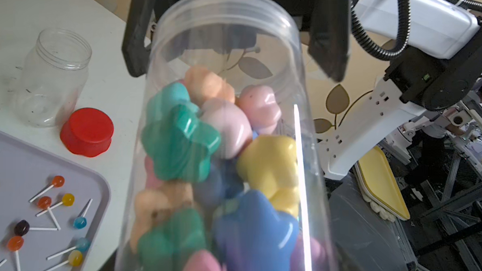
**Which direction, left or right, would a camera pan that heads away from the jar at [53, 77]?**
Right.

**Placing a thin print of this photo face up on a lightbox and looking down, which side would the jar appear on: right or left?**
Left.

